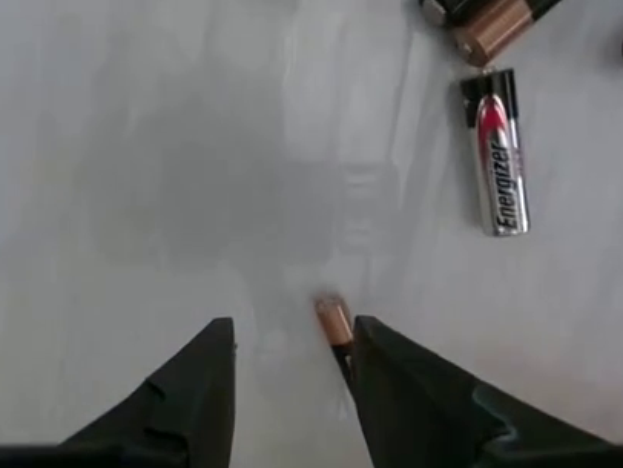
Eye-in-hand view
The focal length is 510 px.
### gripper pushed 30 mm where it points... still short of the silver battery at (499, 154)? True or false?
True.

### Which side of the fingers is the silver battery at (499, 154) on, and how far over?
Right by 63 mm.

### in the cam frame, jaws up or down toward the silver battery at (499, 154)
Up.

